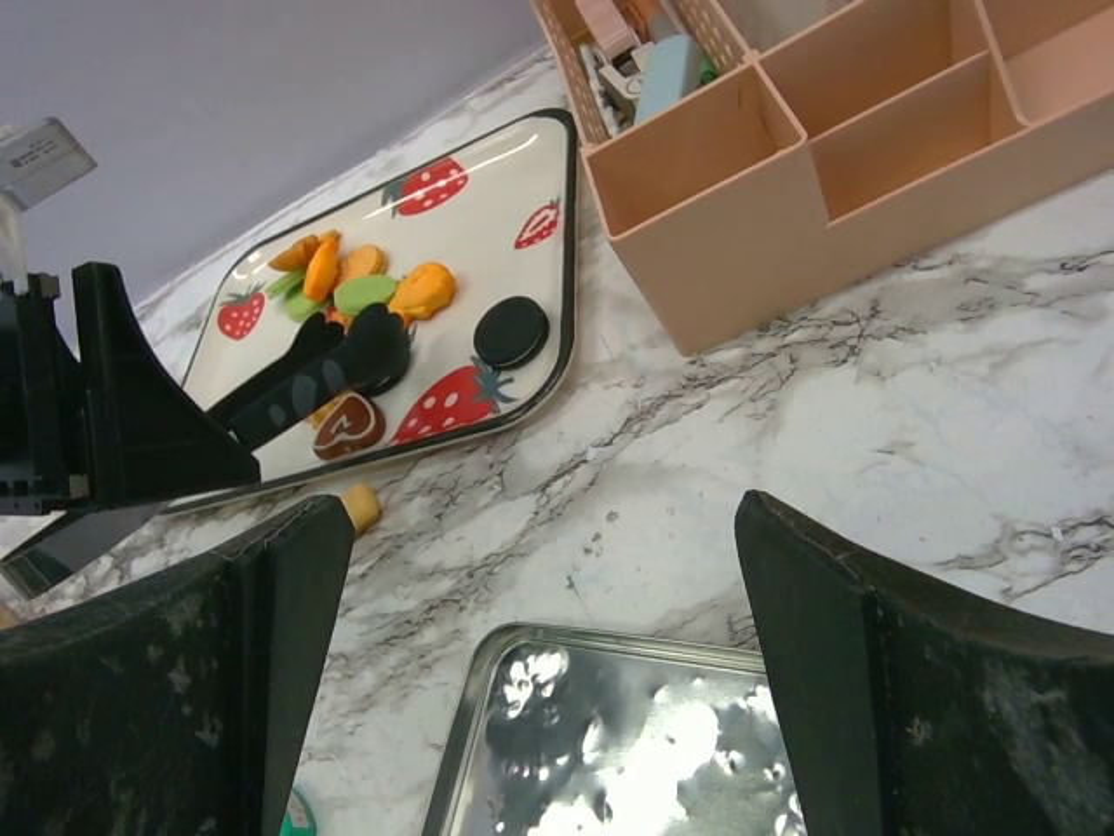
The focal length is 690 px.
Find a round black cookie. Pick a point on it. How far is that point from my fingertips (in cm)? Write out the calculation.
Where the fingertips would meet: at (535, 512), depth: about 14.9 cm
Round black cookie: at (512, 331), depth: about 39.0 cm
Forward = object depth - fingertip depth = 39.0 - 14.9 = 24.1 cm
Right of the fingertips: about -2.3 cm
Down from the fingertips: about -7.1 cm
Distance = sqrt(forward^2 + right^2 + down^2) = sqrt(24.1^2 + (-2.3)^2 + (-7.1)^2) = 25.2 cm
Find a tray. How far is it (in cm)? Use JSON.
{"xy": [516, 187], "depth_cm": 47.9}
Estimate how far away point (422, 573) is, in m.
0.354
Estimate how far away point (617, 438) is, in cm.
33.7
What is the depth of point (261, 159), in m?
0.626
